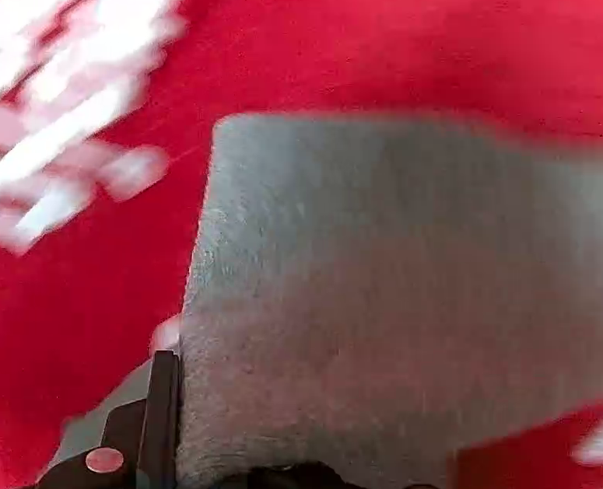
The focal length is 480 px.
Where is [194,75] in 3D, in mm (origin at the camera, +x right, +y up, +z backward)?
(-60, 99, -263)

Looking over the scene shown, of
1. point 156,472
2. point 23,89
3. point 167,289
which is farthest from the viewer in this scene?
point 167,289

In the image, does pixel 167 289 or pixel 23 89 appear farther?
pixel 167 289

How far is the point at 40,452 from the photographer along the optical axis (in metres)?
0.385

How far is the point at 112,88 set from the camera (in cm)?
24.8

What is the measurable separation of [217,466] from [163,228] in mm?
244

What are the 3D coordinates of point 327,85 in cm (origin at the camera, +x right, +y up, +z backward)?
(1.7, 8.8, -25.9)

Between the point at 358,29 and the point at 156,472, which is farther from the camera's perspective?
the point at 358,29

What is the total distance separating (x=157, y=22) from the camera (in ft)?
0.783

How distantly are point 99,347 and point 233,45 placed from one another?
0.240 meters

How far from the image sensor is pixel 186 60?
0.845 ft

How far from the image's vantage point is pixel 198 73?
0.263 metres

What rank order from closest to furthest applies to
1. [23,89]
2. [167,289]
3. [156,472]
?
1. [156,472]
2. [23,89]
3. [167,289]

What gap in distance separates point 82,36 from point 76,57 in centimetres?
1.3

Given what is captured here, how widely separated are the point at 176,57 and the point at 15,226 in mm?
152

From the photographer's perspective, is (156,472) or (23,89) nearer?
(156,472)

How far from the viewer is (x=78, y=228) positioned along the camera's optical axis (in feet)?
0.939

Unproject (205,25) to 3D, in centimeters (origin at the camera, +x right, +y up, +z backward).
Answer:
(-5.0, 12.6, -25.1)

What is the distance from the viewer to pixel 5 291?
11.45 inches

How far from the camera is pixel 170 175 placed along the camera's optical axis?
289mm

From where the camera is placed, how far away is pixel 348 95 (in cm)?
25.5

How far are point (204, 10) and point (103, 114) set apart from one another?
0.280 ft

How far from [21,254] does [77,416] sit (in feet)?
0.563
